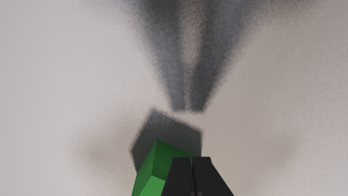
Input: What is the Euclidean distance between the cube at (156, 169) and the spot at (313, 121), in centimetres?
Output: approx. 10.3 centimeters
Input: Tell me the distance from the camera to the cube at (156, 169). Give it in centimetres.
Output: approx. 12.3 centimeters
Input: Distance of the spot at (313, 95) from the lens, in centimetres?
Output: approx. 13.4 centimeters
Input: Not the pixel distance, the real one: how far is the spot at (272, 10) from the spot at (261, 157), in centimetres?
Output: approx. 9.5 centimeters
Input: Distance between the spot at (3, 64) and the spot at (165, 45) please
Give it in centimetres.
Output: approx. 9.7 centimeters
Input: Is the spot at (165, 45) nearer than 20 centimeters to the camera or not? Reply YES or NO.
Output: YES
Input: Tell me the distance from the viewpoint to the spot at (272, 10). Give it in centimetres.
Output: approx. 11.6 centimeters
